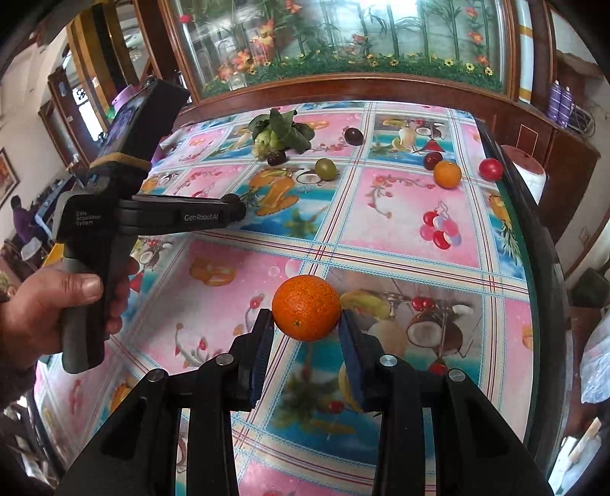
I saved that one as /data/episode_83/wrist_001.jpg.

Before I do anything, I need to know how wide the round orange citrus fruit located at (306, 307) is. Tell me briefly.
I'd put it at 3.5 centimeters.
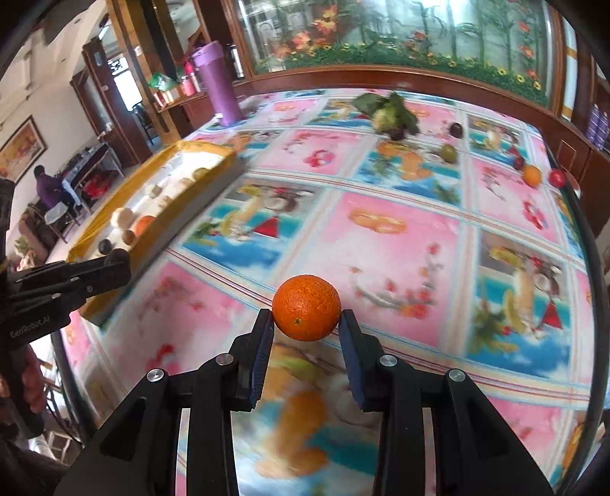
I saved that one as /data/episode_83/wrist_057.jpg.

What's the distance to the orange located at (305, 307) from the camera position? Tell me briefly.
It's about 11.0 centimeters away.
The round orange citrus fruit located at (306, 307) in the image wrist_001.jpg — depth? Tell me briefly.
10.7 centimeters, roughly.
